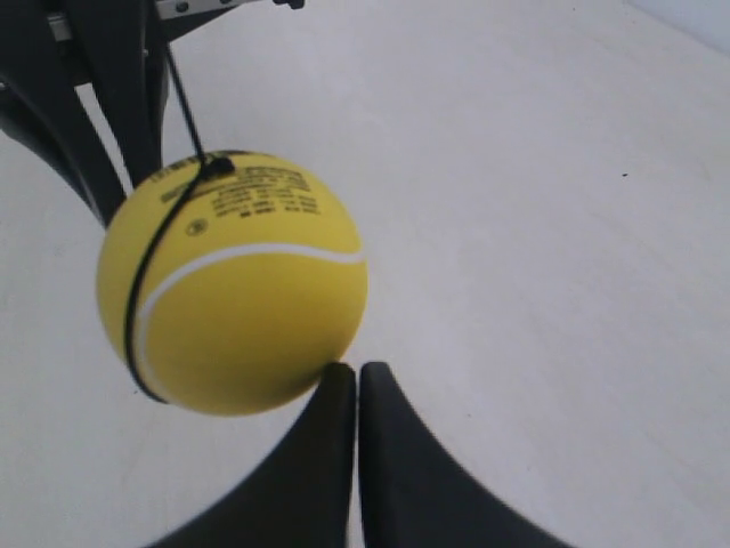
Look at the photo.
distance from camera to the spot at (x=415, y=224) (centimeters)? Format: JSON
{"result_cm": 27.2}
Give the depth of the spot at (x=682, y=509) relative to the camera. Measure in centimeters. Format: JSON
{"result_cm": 17.4}
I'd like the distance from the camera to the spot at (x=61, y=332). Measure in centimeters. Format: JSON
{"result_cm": 23.7}
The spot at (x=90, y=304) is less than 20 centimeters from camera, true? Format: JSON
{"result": false}
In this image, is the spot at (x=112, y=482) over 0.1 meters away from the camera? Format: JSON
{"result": true}
